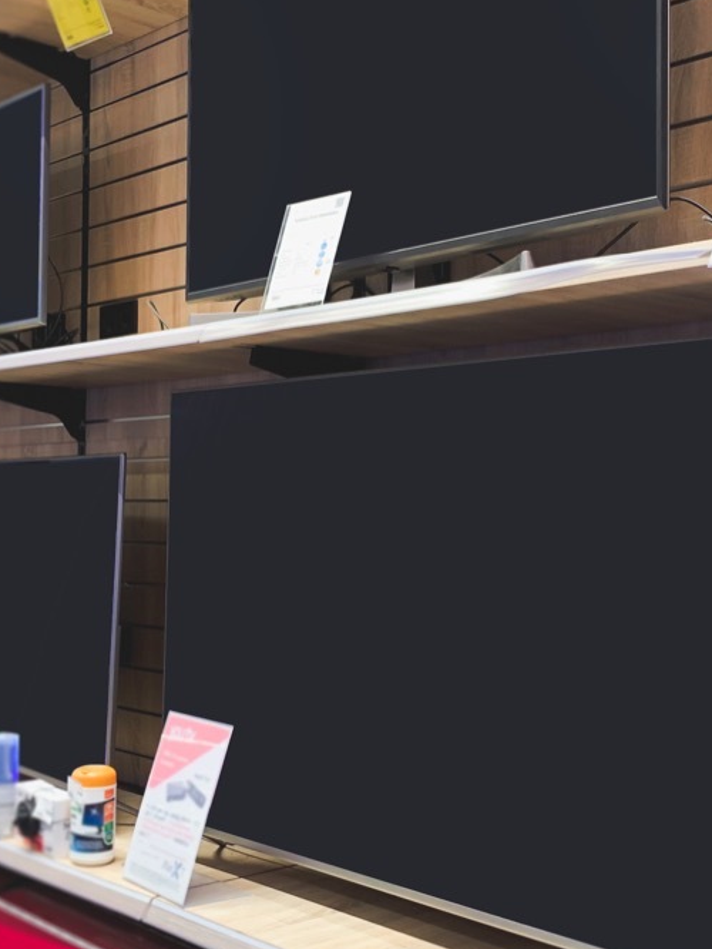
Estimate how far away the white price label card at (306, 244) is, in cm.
153.5
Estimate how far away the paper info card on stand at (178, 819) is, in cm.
150.4
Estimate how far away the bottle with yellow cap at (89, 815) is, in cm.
161.8
